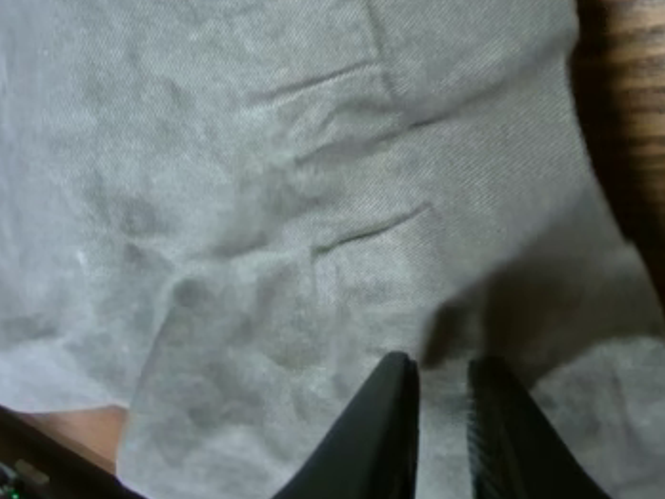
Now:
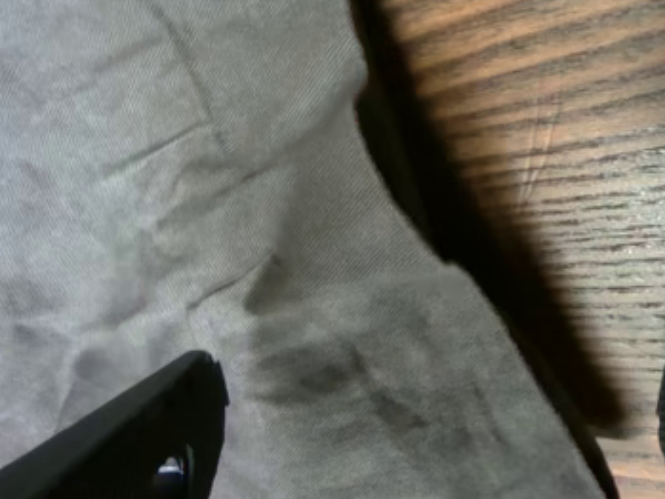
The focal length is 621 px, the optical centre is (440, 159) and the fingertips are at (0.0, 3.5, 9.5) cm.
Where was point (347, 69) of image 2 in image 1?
[554, 22]
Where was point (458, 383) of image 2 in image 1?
[596, 369]
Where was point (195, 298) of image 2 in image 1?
[326, 242]
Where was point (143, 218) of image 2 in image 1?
[280, 153]
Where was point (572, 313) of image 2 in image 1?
out of view
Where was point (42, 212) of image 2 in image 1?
[176, 133]
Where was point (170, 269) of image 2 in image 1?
[304, 209]
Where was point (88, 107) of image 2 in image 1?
[249, 31]
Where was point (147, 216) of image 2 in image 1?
[285, 151]
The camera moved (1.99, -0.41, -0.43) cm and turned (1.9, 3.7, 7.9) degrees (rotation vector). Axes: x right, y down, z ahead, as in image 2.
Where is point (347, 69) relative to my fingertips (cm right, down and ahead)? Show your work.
Match in image 1: (554, 22)
Lens distortion: small
With the camera's turn undone = (554, 22) rotated by (-1.9, -3.7, -7.9) degrees = (494, 33)
Shift in x = 494 - 347 = 147 px
Pixels from centre = 494 - 440 = 54 px
Depth = (focal length * move right - pixels from centre * move ahead) / shift = (621 * 1.99 - 54 * (-0.43)) / 147 = (1235.79 - (-23.22)) / 147 = 1259.01 / 147 = 8.6 cm
Right of the camera = (x - centre x) * depth / focal length = (347 - 440) * 8.6 / 621 = -1.3 cm
Down from the camera = (y - centre y) * depth / focal length = (69 - 159) * 8.6 / 621 = -1.2 cm
Offset = (right, down, depth) - fingertips = (-1.3, -1.2, 8.6) - (0.0, 3.5, 9.5) = (-1.3, -4.7, -0.9) cm
If I closed now, would that point be between the fingertips? no
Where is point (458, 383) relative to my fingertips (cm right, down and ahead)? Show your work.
Match in image 1: (596, 369)
Lens distortion: small
With the camera's turn undone = (596, 369) rotated by (-1.9, -3.7, -7.9) degrees = (584, 368)
Shift in x = 584 - 458 = 126 px
Pixels from centre = 584 - 440 = 144 px
Depth = (focal length * move right - pixels from centre * move ahead) / shift = (621 * 1.99 - 144 * (-0.43)) / 126 = (1235.79 - (-61.92)) / 126 = 1297.71 / 126 = 10.3 cm
Right of the camera = (x - centre x) * depth / focal length = (458 - 440) * 10.3 / 621 = 0.3 cm
Down from the camera = (y - centre y) * depth / focal length = (383 - 159) * 10.3 / 621 = 3.7 cm
Offset = (right, down, depth) - fingertips = (0.3, 3.7, 10.3) - (0.0, 3.5, 9.5) = (0.3, 0.2, 0.8) cm
If I closed now, would that point be between the fingertips? maybe
